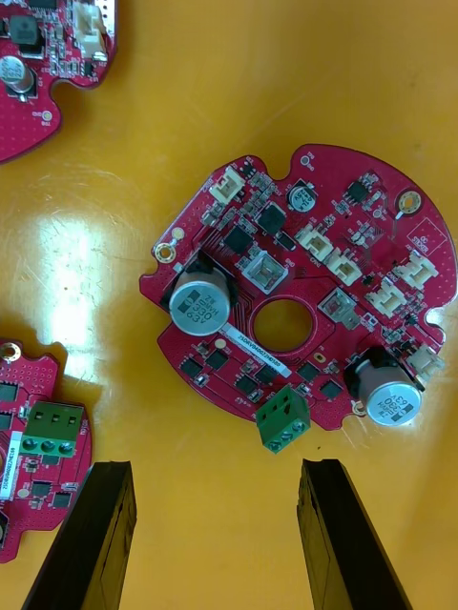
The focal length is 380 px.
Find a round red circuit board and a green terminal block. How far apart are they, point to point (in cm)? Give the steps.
Round red circuit board: at (376, 219), depth ≈ 10.3 cm
Green terminal block: at (285, 416), depth ≈ 11.7 cm
Gap in the image plane ≈ 6.3 cm
Depth gap = 11.7 - 10.3 = 1.4 cm
Straight-line distance = sqrt(gap in the image plane^2 + depth gap^2) = sqrt(6.3^2 + 1.4^2) = 6.5 cm
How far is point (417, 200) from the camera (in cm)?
10.2
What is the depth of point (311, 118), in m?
0.108
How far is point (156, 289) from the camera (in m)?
0.114
